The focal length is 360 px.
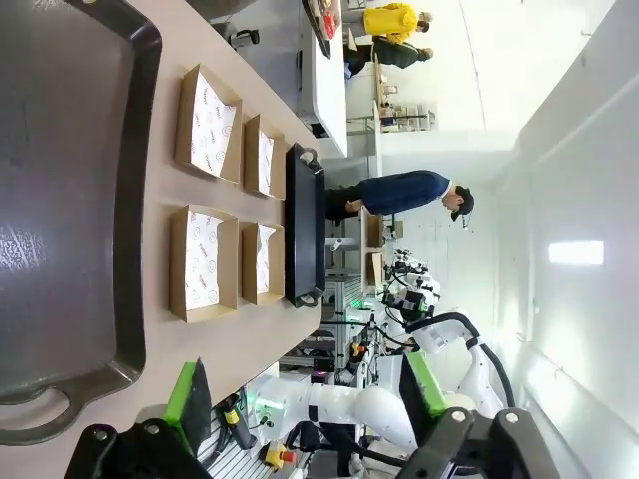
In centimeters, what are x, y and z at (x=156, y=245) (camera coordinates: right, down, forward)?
(-19.0, 0.2, 39.6)

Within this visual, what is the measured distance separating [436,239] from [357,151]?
5.267ft

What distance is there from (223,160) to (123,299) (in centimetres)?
29.5

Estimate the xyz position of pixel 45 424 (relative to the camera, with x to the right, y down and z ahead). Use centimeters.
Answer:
(-21.4, 14.2, 19.8)

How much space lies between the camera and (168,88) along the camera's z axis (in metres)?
0.404

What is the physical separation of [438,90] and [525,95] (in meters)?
1.202

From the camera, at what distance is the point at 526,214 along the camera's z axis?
143.66 inches

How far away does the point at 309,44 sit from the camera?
1146mm

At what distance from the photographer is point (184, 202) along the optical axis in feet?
1.486

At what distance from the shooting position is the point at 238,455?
82.6cm

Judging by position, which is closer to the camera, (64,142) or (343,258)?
(64,142)

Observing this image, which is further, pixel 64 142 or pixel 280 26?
pixel 280 26

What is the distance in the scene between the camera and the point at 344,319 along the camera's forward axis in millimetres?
2391

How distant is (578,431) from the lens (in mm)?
2081

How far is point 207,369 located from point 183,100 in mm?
381

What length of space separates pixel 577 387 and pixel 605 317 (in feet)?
2.226

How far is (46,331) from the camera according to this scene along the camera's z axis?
0.237 meters

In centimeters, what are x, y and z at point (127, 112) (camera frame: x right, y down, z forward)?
(-20.5, -14.1, 33.2)

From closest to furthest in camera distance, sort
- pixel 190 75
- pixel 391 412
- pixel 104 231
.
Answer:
1. pixel 104 231
2. pixel 190 75
3. pixel 391 412

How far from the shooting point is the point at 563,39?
3556mm

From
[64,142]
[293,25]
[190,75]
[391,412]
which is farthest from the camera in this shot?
[293,25]

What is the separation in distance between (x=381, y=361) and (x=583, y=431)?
6.049ft

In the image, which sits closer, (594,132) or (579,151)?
(594,132)
